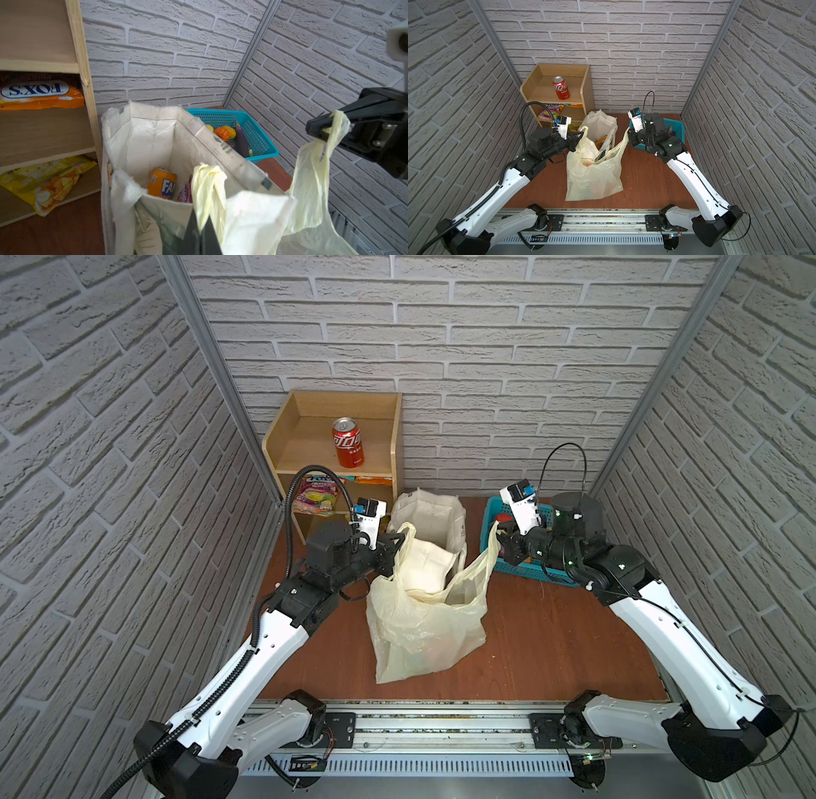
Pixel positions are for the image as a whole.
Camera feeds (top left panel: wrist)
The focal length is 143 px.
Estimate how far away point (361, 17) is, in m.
0.465
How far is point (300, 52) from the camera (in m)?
0.607
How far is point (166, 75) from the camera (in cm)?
59.0
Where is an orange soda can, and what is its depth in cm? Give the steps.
Location: (162, 184)
Edge pixels: (149, 180), (174, 187)
Span in the image = sqrt((174 - 149)^2 + (187 - 180)^2) = 26 px
True span ≈ 6.0 cm
Depth = focal length * true span / span in the image = 143 * 6.0 / 26 = 33.0 cm
